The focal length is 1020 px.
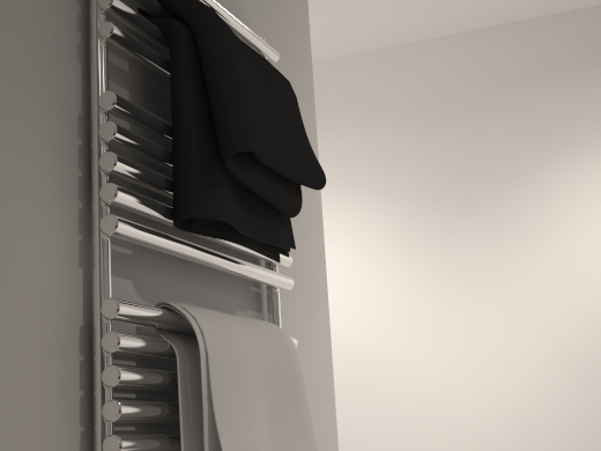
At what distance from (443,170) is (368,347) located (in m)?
0.58

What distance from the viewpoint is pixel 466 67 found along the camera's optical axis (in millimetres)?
3150

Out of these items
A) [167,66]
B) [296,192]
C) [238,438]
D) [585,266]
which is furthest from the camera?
[585,266]

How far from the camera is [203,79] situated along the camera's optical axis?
1251 mm

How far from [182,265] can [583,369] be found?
1829 millimetres

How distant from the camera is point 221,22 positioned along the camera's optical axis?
125cm

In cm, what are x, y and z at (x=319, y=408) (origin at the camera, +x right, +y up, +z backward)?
(3, -30, -167)

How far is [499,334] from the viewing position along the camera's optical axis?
2956 mm

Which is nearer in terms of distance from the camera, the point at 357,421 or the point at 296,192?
the point at 296,192

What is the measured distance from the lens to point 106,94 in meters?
1.14

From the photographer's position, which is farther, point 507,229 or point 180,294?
point 507,229

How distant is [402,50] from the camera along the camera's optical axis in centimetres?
325

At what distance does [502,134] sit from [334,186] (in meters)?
0.56

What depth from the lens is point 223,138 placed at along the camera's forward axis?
1.20m

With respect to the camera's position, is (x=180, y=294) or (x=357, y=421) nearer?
(x=180, y=294)

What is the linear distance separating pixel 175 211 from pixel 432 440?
77.0 inches

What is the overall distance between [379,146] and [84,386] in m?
2.21

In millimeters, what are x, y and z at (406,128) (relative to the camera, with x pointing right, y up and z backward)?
(331, 303, -3192)

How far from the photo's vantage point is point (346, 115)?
328cm

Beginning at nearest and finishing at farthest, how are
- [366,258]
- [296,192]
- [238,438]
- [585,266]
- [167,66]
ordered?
[238,438] < [167,66] < [296,192] < [585,266] < [366,258]

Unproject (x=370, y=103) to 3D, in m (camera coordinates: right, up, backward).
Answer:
(0.22, 0.39, -3.25)

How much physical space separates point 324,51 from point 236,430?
2258 mm

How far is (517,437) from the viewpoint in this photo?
2.88 m
